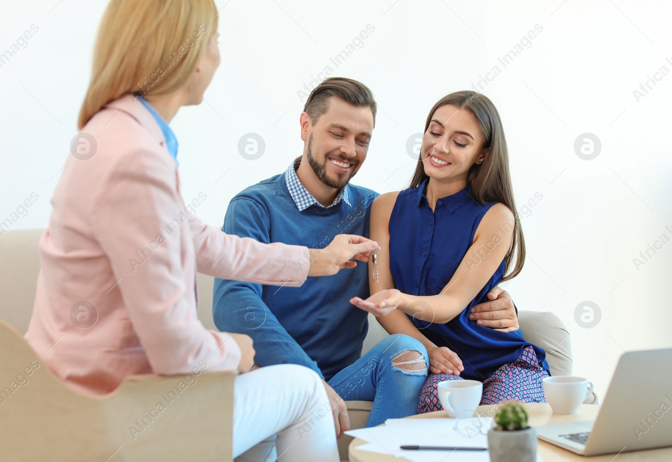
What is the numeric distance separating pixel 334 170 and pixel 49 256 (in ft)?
3.88

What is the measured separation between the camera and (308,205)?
1.93 m

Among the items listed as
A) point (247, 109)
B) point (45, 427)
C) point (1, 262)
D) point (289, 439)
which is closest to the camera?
point (45, 427)

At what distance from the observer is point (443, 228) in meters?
1.92

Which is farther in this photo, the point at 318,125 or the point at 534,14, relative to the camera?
the point at 534,14

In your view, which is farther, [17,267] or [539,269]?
[539,269]

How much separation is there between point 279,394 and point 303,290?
2.95ft

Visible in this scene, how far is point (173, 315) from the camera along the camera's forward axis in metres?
0.82

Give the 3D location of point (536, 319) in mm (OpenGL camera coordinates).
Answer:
(777, -342, -2146)

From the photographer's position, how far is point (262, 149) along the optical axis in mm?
2650

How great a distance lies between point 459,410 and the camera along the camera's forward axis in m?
1.21

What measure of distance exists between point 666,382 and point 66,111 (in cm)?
239

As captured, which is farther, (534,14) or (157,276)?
(534,14)

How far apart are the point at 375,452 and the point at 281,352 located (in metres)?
0.61

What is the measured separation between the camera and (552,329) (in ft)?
6.93

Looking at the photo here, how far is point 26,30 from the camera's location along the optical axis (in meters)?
2.37

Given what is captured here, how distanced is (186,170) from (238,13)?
795 mm

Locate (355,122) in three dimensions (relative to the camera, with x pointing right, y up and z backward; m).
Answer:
(0.07, 0.39, -1.99)

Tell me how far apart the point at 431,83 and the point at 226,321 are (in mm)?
1868

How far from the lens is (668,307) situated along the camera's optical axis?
3318mm

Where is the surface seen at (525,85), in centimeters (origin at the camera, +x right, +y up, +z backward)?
(108, 83, -314)

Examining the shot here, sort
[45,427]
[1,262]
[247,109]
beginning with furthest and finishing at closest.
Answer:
[247,109] > [1,262] > [45,427]

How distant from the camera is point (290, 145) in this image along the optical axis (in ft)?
8.89
